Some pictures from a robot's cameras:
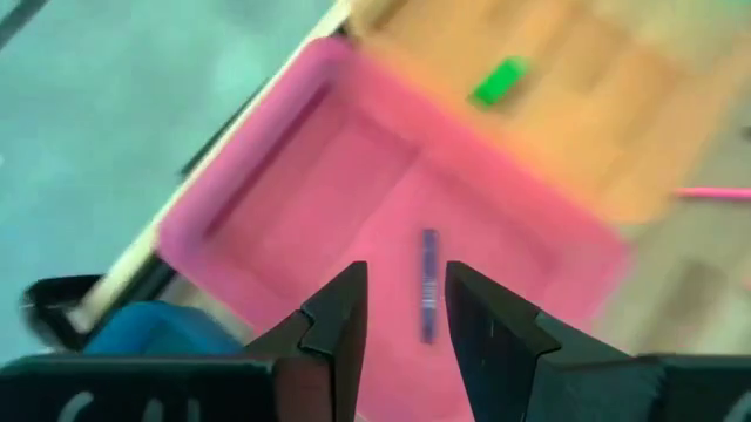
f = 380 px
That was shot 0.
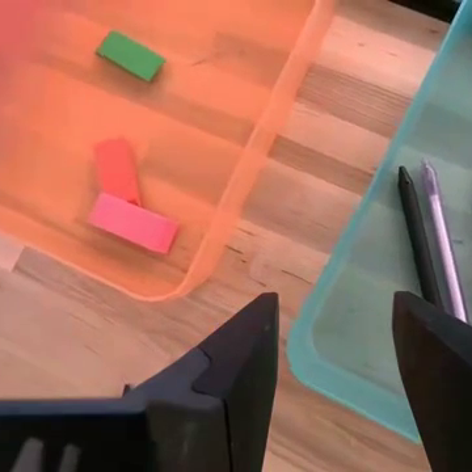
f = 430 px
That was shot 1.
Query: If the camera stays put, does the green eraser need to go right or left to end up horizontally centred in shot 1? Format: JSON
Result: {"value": "right"}
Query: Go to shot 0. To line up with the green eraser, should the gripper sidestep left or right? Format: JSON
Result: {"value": "right"}
